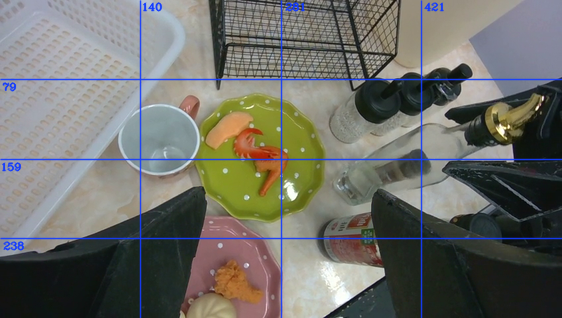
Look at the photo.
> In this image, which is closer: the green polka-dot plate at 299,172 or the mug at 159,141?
The mug
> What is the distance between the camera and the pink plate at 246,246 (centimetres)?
38.8cm
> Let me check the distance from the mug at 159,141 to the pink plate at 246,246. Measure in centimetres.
18.3cm
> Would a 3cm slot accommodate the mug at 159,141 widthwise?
No
